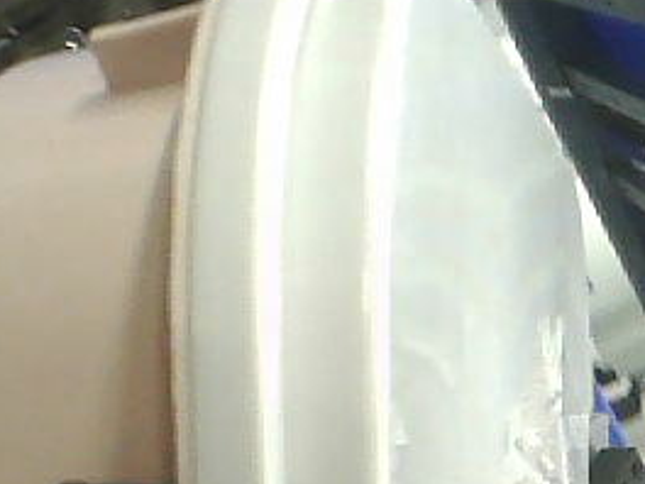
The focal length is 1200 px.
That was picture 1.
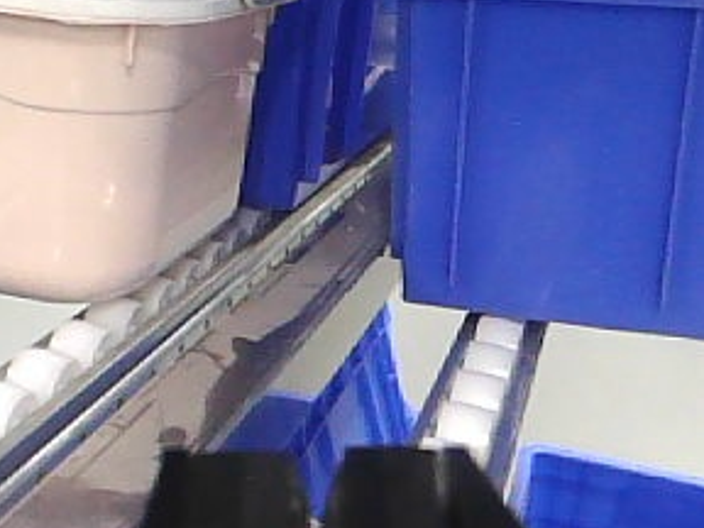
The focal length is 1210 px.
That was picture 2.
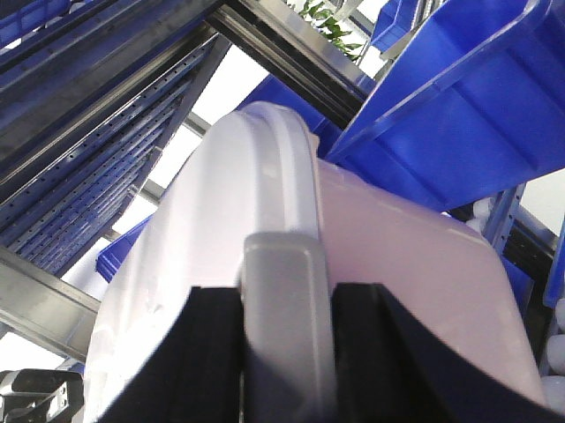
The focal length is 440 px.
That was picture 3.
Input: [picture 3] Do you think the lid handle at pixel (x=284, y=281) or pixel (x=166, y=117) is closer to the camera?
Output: lid handle at pixel (x=284, y=281)
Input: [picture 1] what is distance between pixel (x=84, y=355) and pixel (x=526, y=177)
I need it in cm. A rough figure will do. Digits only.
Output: 9
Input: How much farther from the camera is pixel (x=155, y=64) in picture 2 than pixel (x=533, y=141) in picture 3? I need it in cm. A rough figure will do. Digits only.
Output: 7
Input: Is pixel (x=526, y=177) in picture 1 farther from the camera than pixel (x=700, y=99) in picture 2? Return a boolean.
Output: False
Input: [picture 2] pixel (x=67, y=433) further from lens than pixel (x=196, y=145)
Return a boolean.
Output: False
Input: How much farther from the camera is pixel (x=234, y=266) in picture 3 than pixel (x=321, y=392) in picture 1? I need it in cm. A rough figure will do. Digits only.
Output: 2
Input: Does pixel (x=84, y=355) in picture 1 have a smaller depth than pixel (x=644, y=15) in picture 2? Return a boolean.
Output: True
